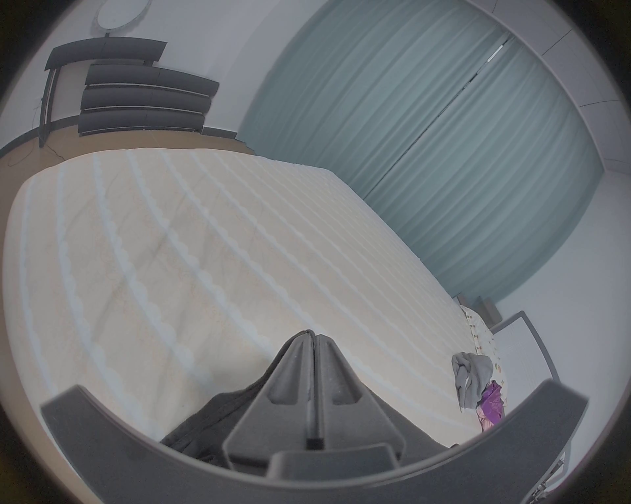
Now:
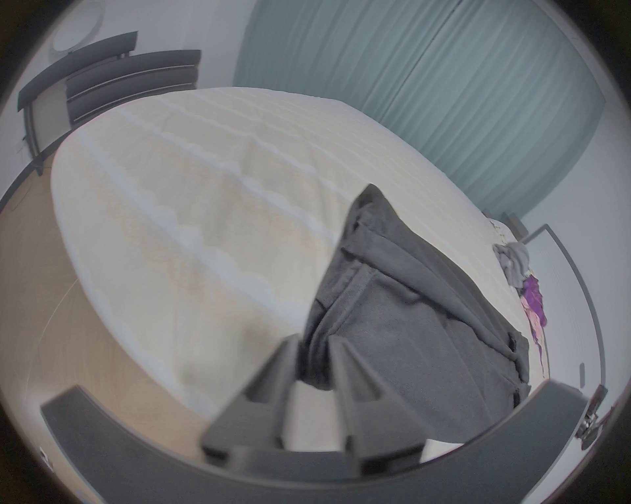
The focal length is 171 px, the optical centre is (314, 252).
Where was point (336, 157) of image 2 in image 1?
[227, 298]
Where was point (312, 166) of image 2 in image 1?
[175, 325]
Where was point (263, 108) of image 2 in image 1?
[192, 195]
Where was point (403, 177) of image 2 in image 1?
[338, 305]
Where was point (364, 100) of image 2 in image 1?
[354, 172]
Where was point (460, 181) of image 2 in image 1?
[436, 264]
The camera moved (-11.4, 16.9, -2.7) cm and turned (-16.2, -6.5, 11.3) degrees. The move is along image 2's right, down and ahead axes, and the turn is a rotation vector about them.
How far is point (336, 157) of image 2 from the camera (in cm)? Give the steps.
In image 1: (227, 298)
Lens distortion: too large to triangulate
Estimated depth ≈ 24.9 cm
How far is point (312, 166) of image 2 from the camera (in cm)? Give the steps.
In image 1: (175, 325)
Lens distortion: too large to triangulate
Estimated depth ≈ 20.3 cm
